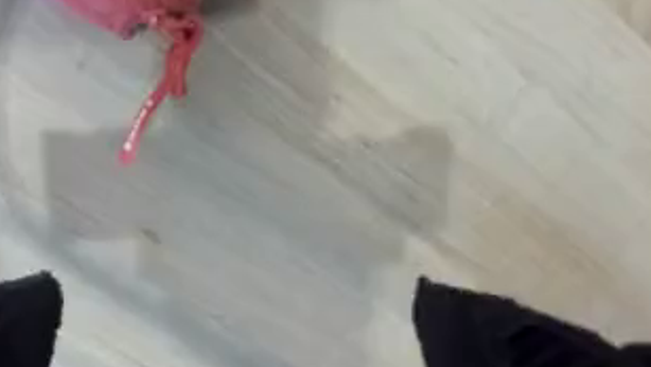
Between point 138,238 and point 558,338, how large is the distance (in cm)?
25.2

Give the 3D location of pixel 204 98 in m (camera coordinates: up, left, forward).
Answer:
(0.039, 0.055, 0.353)

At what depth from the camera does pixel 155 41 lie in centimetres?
34.2

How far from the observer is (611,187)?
0.408 metres

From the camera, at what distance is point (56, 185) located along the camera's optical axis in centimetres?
35.1

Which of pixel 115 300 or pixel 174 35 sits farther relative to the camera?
pixel 115 300

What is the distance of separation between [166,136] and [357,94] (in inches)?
3.56

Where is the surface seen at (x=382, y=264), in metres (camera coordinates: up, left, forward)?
(-0.041, -0.028, 0.396)

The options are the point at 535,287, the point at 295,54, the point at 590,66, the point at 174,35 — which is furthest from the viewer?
the point at 535,287

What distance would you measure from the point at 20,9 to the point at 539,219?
0.877 ft

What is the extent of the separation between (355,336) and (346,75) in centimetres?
13.6

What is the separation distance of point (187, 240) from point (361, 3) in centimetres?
13.6

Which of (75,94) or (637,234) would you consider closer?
(75,94)

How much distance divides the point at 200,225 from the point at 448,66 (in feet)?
0.451

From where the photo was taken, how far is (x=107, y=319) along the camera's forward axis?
37.6 cm

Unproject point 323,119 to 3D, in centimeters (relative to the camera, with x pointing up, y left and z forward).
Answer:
(2.9, 0.2, 36.7)

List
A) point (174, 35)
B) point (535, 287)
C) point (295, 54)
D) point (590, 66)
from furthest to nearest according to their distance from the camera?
point (535, 287) > point (590, 66) > point (295, 54) > point (174, 35)

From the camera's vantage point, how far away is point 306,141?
36.9 centimetres

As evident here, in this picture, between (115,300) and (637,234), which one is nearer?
(115,300)

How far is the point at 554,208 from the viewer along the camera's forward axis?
15.93 inches

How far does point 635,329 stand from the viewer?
0.437 meters

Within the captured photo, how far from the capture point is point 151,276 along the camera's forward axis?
37.4 centimetres

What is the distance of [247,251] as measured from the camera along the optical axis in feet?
1.246
